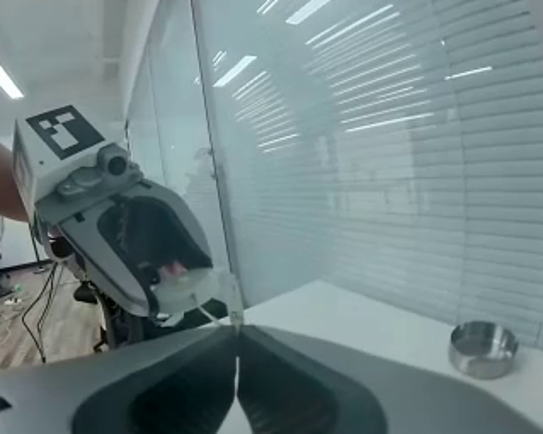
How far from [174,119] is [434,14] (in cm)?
140.3

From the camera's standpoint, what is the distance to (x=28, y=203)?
15.5 centimetres

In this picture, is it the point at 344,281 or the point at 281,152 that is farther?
the point at 281,152

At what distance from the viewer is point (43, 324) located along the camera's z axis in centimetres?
173.0

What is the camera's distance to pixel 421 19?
1.123 feet

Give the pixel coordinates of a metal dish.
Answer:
(482, 348)

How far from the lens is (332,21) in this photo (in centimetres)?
47.2

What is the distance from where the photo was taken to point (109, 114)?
3753mm

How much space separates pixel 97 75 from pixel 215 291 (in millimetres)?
4965

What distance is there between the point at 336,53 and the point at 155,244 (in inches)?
20.76

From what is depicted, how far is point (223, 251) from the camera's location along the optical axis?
1107mm

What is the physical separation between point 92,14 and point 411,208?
3.783 metres

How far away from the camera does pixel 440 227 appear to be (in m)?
0.425

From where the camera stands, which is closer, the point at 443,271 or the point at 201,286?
the point at 201,286

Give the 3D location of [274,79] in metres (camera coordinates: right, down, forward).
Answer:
(0.017, -0.382, 0.659)

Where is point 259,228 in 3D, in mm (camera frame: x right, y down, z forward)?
(-40, 41, 888)

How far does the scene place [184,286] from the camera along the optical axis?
17.1 cm

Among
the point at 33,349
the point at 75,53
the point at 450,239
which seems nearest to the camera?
the point at 450,239
